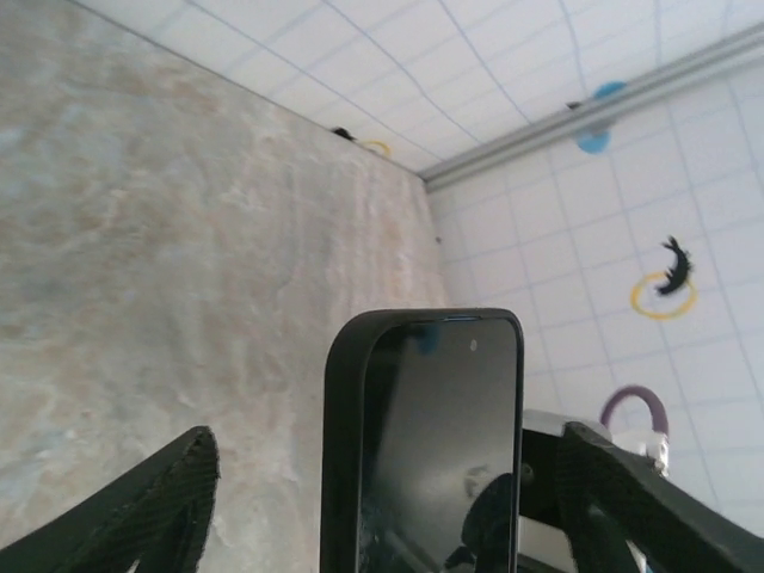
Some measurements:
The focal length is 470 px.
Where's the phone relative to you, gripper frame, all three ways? 0.011 metres right, 0.012 metres down, 0.008 metres forward
